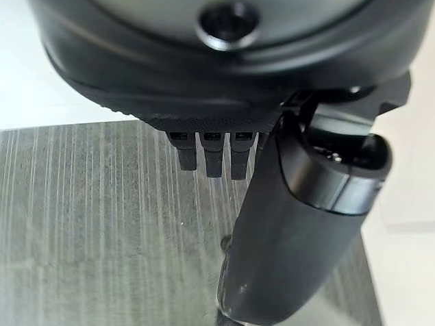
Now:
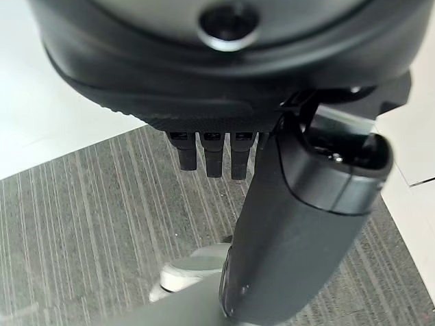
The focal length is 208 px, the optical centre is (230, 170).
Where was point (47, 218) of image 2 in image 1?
[59, 179]
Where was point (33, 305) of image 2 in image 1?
[28, 261]
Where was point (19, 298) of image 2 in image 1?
[14, 252]
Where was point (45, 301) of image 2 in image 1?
[42, 259]
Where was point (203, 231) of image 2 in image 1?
[207, 225]
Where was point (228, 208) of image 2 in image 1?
[233, 209]
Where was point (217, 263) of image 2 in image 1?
hidden
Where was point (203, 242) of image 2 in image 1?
[205, 235]
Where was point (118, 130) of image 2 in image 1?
hidden
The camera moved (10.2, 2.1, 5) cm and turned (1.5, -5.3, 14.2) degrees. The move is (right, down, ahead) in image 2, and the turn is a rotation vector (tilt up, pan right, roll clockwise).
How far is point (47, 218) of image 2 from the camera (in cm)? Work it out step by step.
Same point in image 1: (59, 179)
Lens distortion: small
With the camera's turn undone = (59, 179) rotated by (-1.5, 5.3, -14.2) degrees = (96, 220)
Shift in x = 96 - 47 = 49 px
Pixels from centre = 96 - 230 = -134 px
Depth = (focal length × move right - pixels from centre × move ahead) / shift = (208 × 10.2 - (-134) × 5) / 49 = (2121.6 - (-670)) / 49 = 2791.6 / 49 = 57.0 cm
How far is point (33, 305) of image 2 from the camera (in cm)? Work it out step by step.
Same point in image 1: (28, 261)
Lens distortion: too large to triangulate
Depth ≈ 51.8 cm
